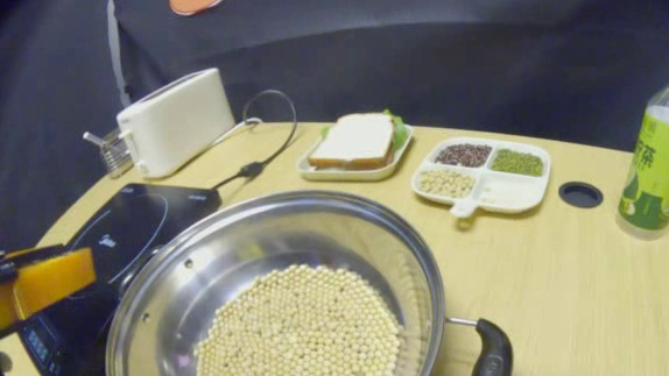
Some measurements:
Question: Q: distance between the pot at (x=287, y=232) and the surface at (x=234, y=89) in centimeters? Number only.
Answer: 69.5

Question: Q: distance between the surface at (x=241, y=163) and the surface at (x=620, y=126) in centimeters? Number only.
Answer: 67.5

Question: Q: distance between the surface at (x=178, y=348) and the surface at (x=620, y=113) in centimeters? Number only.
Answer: 74.8

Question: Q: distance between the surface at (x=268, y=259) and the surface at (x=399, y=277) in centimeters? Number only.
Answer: 14.8

